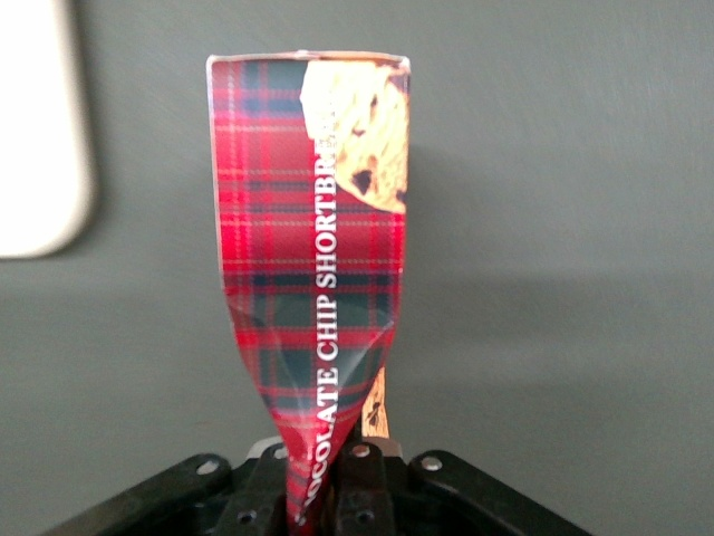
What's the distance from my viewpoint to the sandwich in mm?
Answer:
Not in frame.
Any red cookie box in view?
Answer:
Yes.
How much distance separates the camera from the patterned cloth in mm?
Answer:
Not in frame.
